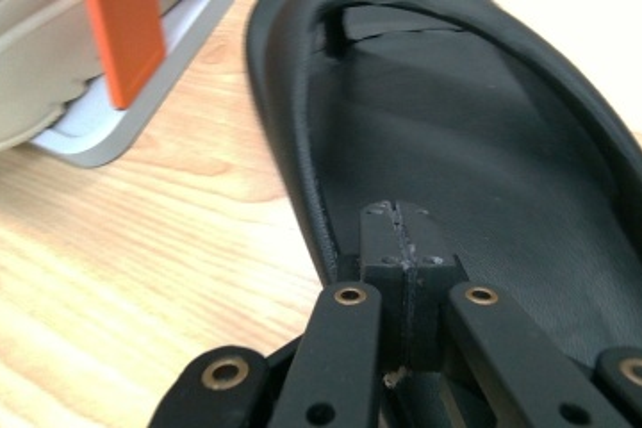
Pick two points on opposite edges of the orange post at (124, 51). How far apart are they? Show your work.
Physical span ≈ 3.1 cm
Edges: (100, 55), (165, 45)
Span in pixels = √((165 − 100)² + (55 − 45)²) = 66 px
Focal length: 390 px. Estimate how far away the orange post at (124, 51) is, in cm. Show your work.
Distance from the camera = focal length × physical span / span in pixels = 390 × 3.1 / 66 = 18.3 cm
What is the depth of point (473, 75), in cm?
17.2
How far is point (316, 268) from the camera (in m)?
0.148
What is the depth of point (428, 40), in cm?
18.3
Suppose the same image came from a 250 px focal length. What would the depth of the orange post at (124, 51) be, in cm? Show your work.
Distance from the camera = focal length × physical span / span in pixels = 250 × 3.1 / 66 = 11.7 cm
